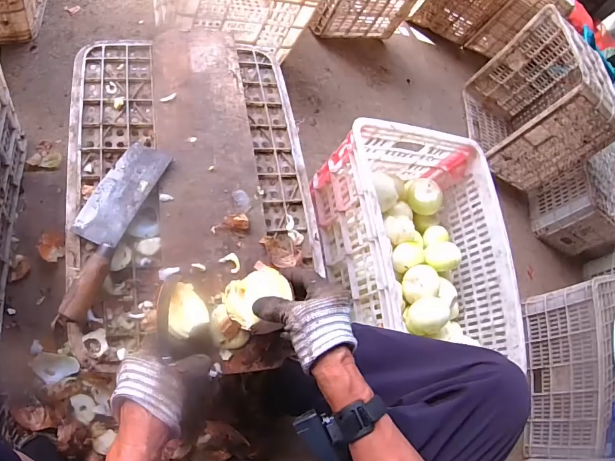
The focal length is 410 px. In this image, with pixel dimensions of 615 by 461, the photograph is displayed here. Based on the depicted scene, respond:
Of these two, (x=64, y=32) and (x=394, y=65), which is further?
(x=394, y=65)

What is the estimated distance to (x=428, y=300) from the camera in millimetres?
775

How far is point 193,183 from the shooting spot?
520 millimetres

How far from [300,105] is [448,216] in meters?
0.472

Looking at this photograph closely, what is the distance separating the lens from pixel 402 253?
830 mm

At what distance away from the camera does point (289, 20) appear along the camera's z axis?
0.870 metres

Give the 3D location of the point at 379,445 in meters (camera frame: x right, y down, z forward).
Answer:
(0.085, 0.210, 0.372)

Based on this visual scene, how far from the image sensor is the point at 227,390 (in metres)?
0.699

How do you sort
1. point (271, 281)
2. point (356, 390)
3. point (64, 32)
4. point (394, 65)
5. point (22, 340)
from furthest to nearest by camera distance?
point (394, 65) → point (64, 32) → point (22, 340) → point (271, 281) → point (356, 390)

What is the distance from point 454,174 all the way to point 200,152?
0.616m

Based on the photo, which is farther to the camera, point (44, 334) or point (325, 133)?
point (325, 133)

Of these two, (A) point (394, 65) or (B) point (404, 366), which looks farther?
(A) point (394, 65)

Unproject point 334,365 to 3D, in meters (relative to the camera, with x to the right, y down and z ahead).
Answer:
(0.032, 0.134, 0.403)

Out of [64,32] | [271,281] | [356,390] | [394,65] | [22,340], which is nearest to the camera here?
[356,390]

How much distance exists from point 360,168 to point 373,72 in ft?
2.203

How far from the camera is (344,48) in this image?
1.197m

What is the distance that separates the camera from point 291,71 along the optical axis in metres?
1.087

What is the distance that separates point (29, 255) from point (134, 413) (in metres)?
0.485

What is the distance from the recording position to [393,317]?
60.9cm

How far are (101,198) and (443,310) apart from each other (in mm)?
647

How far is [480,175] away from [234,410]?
693mm

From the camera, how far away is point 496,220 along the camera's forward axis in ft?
2.665

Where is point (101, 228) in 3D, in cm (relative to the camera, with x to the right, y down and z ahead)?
(-24.8, -0.3, 45.6)
